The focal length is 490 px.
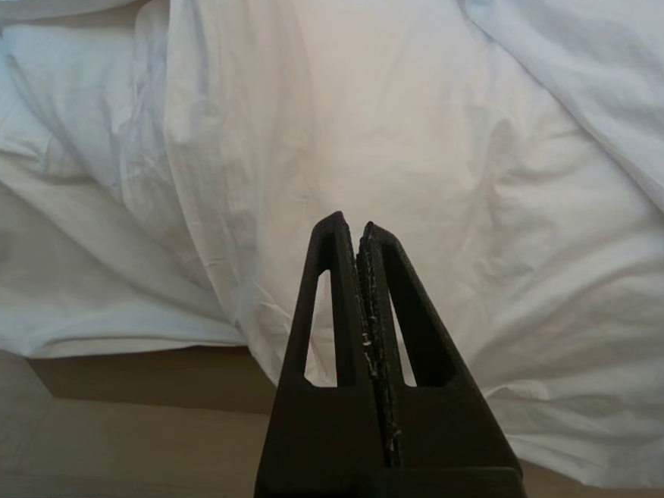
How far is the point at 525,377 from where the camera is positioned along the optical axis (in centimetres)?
44.3

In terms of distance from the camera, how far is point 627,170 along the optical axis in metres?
0.366

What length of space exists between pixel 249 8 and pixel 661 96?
0.293 meters

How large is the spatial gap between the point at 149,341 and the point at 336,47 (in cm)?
36.1

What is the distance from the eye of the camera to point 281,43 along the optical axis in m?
0.318

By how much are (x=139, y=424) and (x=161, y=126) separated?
63.0cm

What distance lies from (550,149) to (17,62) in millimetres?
454

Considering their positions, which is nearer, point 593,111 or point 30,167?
point 593,111

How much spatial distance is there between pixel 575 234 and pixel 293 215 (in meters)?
0.217

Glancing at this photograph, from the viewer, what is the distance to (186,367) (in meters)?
0.724

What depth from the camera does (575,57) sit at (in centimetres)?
39.0

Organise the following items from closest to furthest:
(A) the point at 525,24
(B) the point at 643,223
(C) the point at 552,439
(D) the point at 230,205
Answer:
1. (D) the point at 230,205
2. (B) the point at 643,223
3. (A) the point at 525,24
4. (C) the point at 552,439

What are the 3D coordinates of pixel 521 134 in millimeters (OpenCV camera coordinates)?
(147, -89, 384)

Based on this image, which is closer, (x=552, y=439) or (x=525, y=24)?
(x=525, y=24)

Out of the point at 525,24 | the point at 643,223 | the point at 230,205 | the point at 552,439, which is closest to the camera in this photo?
the point at 230,205

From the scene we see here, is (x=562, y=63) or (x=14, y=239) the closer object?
(x=562, y=63)

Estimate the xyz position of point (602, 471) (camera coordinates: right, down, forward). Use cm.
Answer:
(26.1, 21.6, 46.9)

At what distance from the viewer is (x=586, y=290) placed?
1.243 feet

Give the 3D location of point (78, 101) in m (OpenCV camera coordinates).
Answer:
(-0.209, -0.121, 0.397)

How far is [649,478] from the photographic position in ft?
1.380

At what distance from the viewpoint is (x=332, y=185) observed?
15.24 inches

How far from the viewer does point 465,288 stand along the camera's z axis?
0.397 meters

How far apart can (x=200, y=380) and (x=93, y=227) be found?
368 mm
